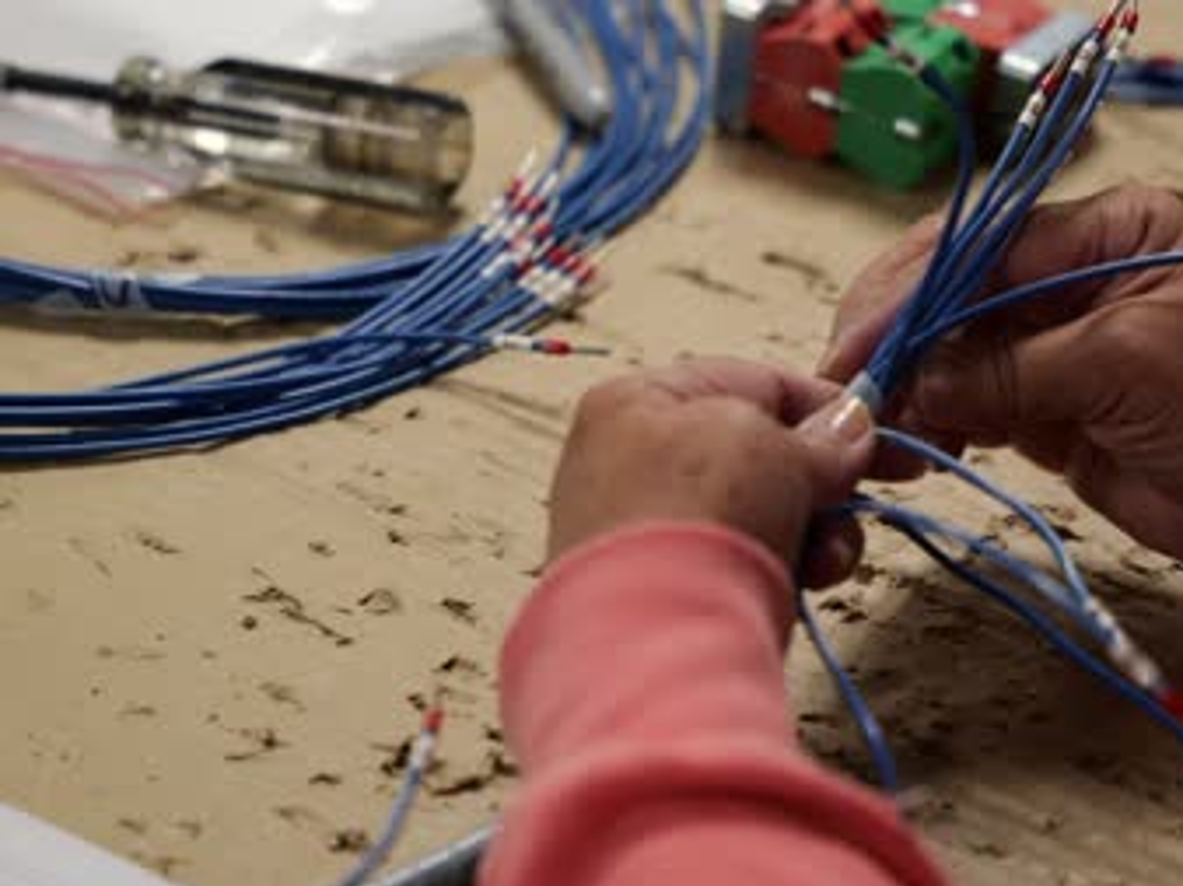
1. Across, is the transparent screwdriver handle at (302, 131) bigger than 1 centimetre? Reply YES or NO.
YES
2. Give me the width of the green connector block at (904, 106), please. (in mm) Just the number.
36
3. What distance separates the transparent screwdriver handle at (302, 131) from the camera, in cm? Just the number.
78.1
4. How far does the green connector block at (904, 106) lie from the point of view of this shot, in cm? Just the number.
80.1
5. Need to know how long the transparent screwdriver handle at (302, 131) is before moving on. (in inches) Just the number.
3.9
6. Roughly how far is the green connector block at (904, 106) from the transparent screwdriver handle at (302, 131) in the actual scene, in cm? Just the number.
16.8
